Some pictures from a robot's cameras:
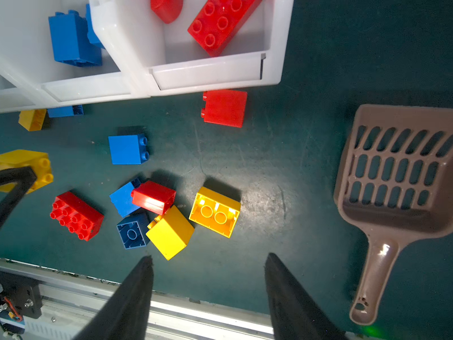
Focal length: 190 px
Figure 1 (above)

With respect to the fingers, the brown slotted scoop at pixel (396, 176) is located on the right.
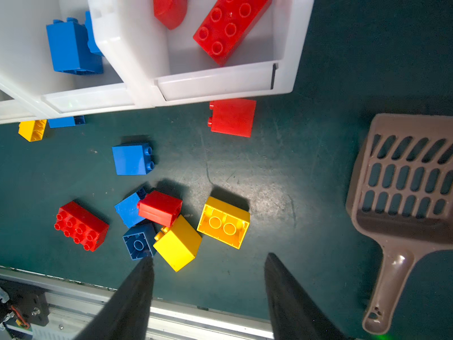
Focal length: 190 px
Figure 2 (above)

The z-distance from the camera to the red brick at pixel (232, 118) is 18.0 cm.
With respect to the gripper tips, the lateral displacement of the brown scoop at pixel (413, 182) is 18.8 cm to the right.
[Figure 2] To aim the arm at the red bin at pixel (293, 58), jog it 6.1 cm to the right and 8.5 cm up.
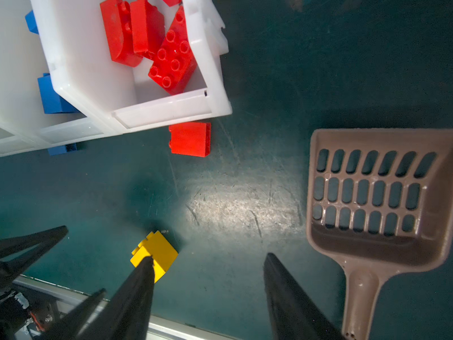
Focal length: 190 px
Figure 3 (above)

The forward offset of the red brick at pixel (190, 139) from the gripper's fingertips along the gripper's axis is 11.9 cm.
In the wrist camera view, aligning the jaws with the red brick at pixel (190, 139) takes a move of 1.2 cm to the left and 1.6 cm up.
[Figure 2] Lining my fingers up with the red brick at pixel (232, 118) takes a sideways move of 2.8 cm to the right.
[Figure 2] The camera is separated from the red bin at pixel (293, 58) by 12.7 cm.
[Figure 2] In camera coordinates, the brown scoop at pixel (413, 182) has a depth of 17.0 cm.
